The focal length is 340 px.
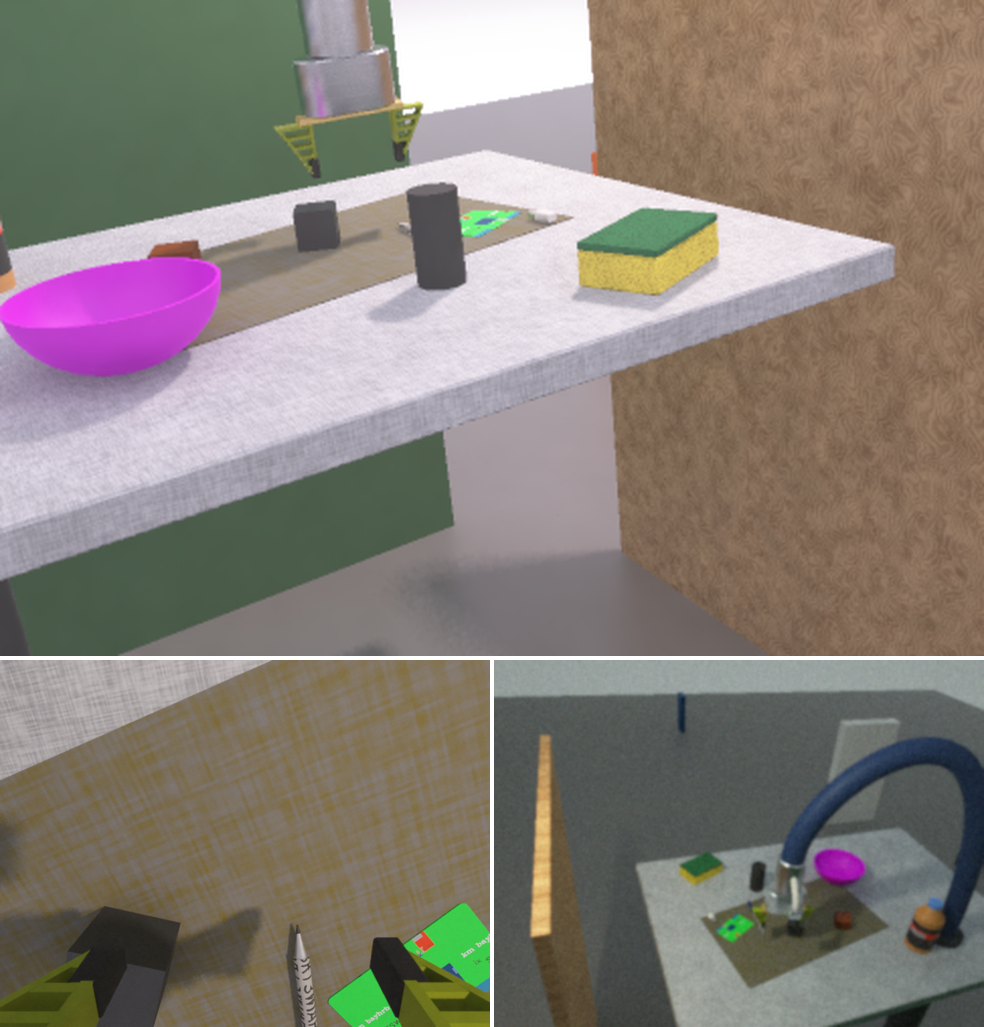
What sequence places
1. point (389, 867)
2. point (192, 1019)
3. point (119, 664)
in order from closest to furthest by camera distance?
point (119, 664) < point (389, 867) < point (192, 1019)

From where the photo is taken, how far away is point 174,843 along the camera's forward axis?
0.505ft

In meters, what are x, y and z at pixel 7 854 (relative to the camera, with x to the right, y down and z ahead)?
(-0.108, 0.005, 0.153)

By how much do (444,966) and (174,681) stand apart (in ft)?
0.619

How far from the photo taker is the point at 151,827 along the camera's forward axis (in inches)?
5.97

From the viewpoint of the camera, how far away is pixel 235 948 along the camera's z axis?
0.170m

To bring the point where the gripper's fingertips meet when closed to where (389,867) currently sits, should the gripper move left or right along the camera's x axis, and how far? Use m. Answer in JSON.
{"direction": "right", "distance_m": 0.067}

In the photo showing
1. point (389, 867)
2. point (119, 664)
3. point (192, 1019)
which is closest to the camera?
point (119, 664)

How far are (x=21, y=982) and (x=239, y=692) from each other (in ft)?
0.579

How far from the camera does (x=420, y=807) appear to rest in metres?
0.152

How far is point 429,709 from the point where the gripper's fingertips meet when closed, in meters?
0.123

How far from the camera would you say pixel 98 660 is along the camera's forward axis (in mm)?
134

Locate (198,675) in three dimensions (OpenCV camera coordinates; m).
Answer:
(-0.019, -0.068, 0.136)

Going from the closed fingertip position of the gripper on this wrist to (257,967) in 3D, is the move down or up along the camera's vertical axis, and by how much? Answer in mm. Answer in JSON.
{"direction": "down", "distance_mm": 30}

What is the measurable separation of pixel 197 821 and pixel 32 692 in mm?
84

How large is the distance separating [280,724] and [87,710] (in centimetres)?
7.9

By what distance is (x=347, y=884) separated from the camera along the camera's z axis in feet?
0.530

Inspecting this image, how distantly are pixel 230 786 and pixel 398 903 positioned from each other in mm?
100

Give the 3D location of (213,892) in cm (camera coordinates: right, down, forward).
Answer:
(-1.5, 2.4, 16.1)

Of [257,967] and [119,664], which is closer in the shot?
[119,664]

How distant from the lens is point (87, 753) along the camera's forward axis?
0.465ft

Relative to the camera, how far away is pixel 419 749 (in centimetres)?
14.5

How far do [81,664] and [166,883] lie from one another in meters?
0.097

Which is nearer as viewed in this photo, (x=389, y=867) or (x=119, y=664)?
(x=119, y=664)

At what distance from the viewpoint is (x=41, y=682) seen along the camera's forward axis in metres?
0.135

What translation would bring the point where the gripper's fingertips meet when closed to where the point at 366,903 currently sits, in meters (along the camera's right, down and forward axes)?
(0.058, -0.004, 0.061)
